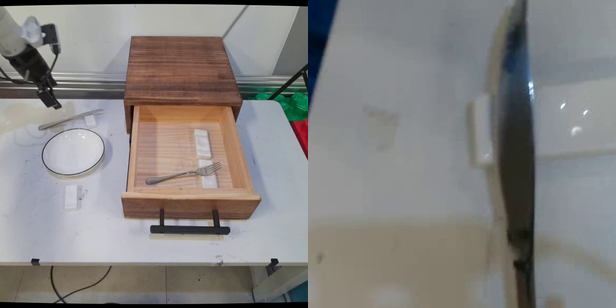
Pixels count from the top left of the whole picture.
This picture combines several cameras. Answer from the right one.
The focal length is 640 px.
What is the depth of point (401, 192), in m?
0.314
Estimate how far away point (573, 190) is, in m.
0.294
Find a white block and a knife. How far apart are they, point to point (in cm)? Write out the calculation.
White block: pixel (587, 115), depth: about 27.8 cm
Knife: pixel (518, 220), depth: about 28.6 cm
Gap across the image: about 5.3 cm
Depth gap = 28.6 - 27.8 = 0.8 cm
Distance = sqrt(gap across the image^2 + depth gap^2) = sqrt(5.3^2 + 0.8^2) = 5.4 cm
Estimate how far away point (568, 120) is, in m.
0.279
